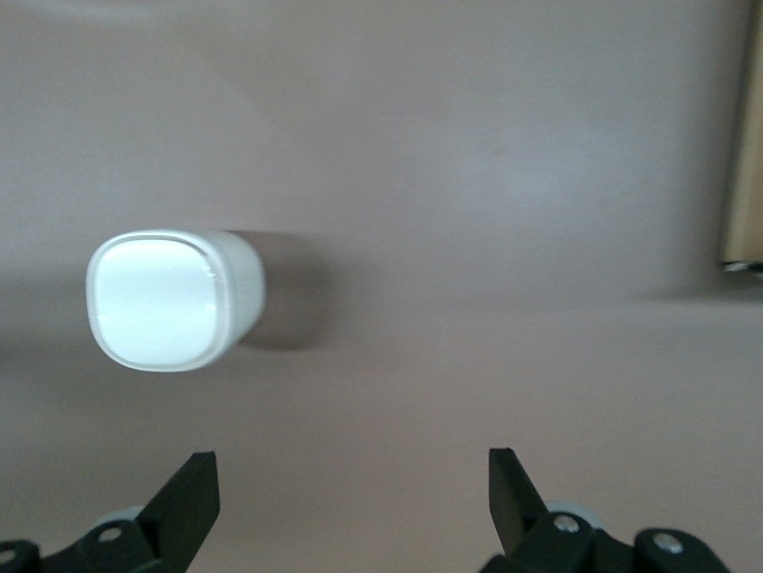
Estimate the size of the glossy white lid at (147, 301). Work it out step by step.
Actual size ≈ 12.8 cm
Edges: (88, 301), (230, 301)
Size in the image = 230 - 88 = 142 px
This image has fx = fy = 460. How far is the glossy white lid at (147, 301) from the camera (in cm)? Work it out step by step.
Depth = focal length × actual size / size in the image = 460 × 12.8 / 142 = 41.5 cm
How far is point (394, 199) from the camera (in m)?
0.52
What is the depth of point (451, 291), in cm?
53.7
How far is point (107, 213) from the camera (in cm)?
53.6
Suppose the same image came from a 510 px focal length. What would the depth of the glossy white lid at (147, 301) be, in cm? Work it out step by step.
Depth = focal length × actual size / size in the image = 510 × 12.8 / 142 = 46.0 cm
